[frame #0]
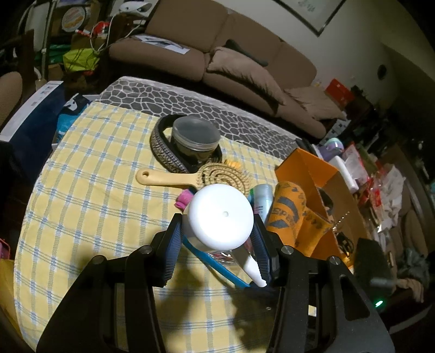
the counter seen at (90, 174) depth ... 0.197 meters
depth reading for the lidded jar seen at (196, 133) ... 0.263 meters
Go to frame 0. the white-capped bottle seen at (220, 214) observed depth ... 0.097 meters
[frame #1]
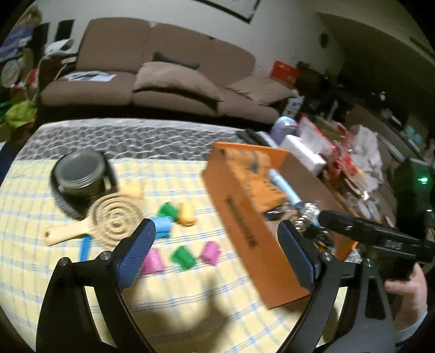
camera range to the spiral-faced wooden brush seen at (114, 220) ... 0.195 meters
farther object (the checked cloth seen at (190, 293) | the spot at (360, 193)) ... The spot at (360, 193)
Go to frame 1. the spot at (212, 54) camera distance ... 1.273 meters
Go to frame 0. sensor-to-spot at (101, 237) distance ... 0.161 meters
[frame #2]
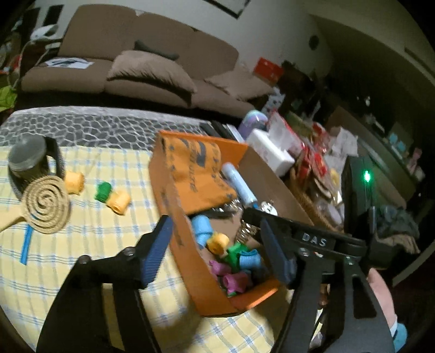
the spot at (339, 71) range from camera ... 2.165 meters
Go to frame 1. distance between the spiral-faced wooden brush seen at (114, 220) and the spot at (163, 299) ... 0.124 meters
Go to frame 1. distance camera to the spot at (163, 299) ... 0.162 meters
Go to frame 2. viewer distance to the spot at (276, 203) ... 0.352 meters
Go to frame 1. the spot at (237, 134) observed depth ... 0.630 meters
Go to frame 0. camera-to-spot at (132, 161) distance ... 0.248 meters
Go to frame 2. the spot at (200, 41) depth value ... 1.196 meters
